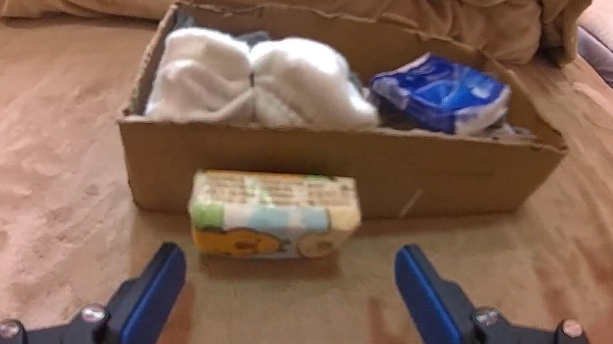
Q: If you measured from the camera, would the blue packet or the cardboard box be closer? Answer in a sentence.
A: Of the blue packet and the cardboard box, nearest the camera position is the cardboard box.
Q: I'm curious how long the small tissue pack is. Report lengths in cm. Round it. Answer in a sentence.
A: The overall length of the small tissue pack works out to 7 centimeters.
Q: How far is the small tissue pack from me, looking through this camera? Report lengths in cm. Round it. Answer in a sentence.
A: The camera sees the small tissue pack at a depth of 12 centimeters.
Q: Could you tell me how far apart the cardboard box located at (343, 168) and the small tissue pack located at (277, 216) really are? Report lengths in cm. Round it. Answer in a sentence.
A: Measured point to point, the cardboard box and the small tissue pack are 4 centimeters apart.
